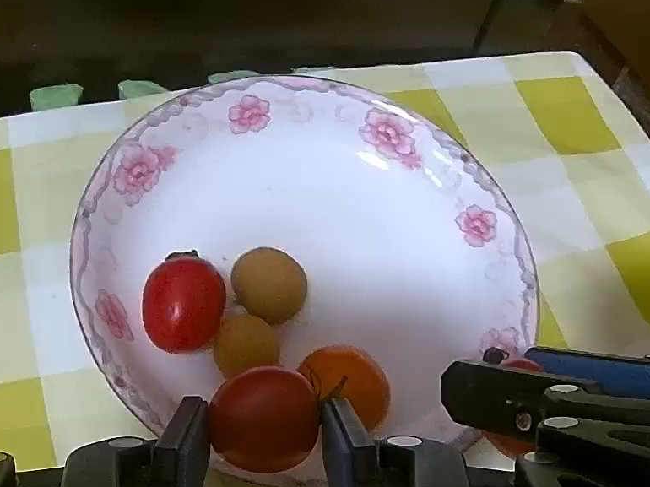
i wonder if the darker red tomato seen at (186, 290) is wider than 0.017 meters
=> yes
